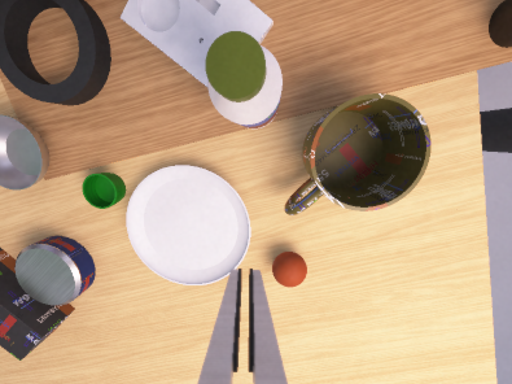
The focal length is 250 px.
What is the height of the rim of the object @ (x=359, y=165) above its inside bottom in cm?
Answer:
7.2 centimeters.
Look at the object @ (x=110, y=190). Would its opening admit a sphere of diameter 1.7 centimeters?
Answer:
Yes.
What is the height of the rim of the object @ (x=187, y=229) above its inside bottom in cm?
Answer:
1.1 centimeters.
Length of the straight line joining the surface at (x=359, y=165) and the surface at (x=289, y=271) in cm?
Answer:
13.6 centimeters.
